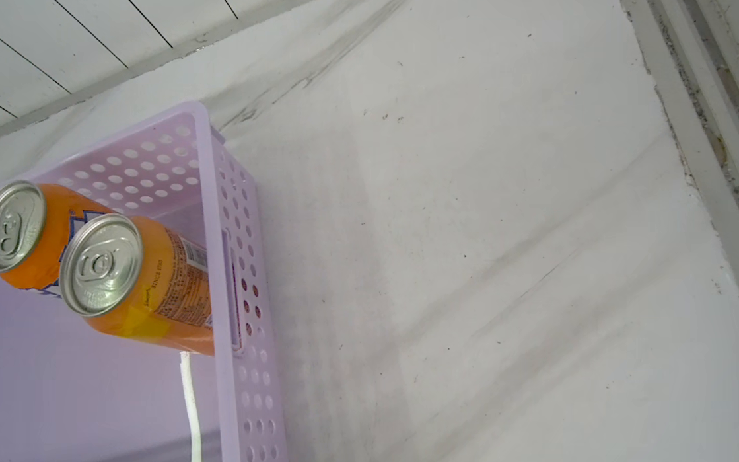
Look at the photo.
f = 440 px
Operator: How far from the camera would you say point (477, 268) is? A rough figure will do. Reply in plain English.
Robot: I'd say 298 mm.
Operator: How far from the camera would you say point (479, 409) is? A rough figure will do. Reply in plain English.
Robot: I'd say 265 mm.
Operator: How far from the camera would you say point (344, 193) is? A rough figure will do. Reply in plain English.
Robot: I'd say 353 mm.
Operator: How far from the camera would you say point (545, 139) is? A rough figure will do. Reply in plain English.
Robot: I'd say 316 mm.
